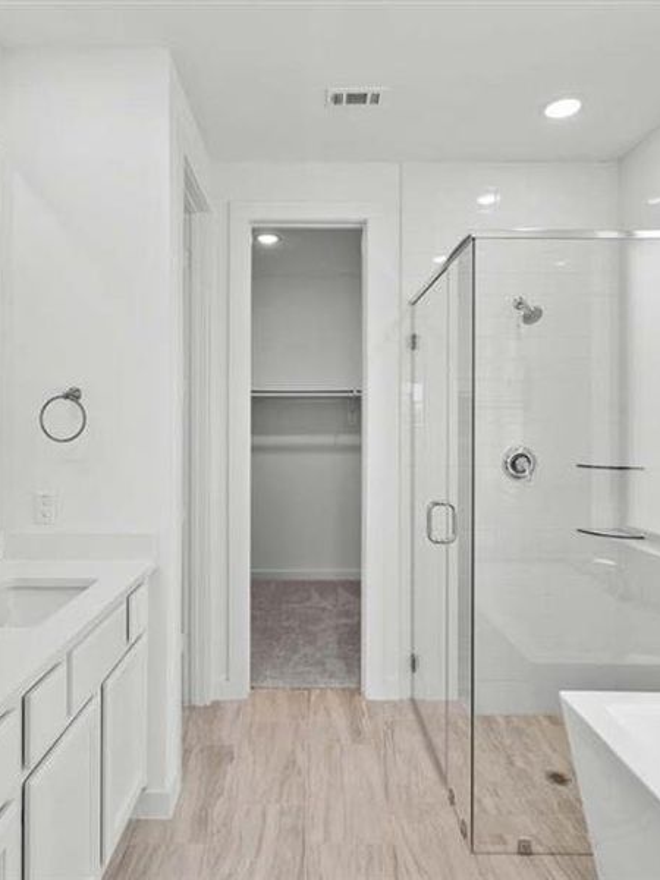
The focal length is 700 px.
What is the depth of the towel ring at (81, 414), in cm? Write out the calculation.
Edge pixels: (67, 388), (67, 443)
Actual size ≈ 19.0 cm
Size in the image = 443 - 388 = 55 px
Depth = focal length * actual size / size in the image = 700 * 19.0 / 55 = 241.8 cm
